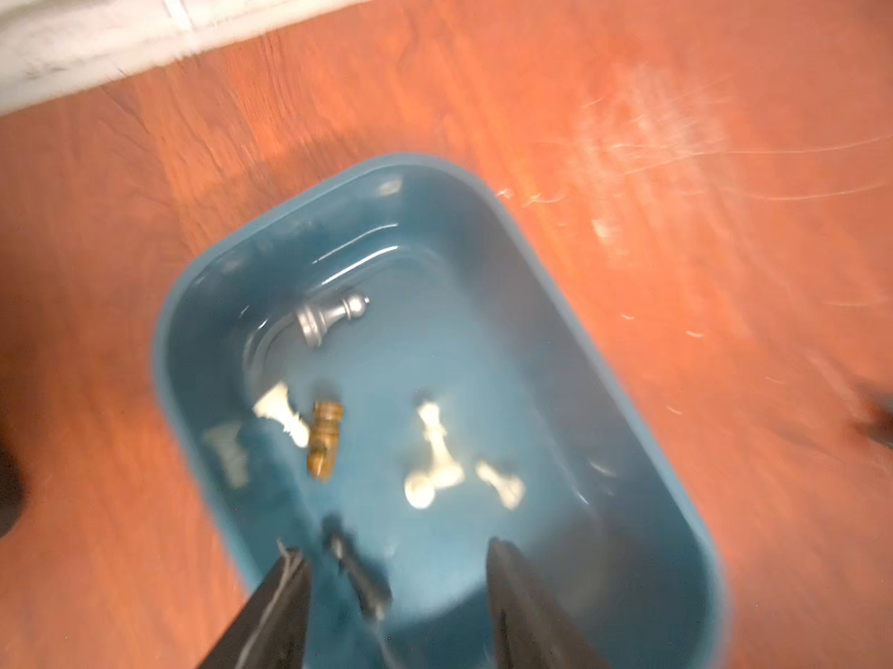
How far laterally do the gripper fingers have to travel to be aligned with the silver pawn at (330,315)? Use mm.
44 millimetres left
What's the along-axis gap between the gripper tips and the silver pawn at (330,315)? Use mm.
Roughly 141 millimetres
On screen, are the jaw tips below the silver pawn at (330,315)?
Yes
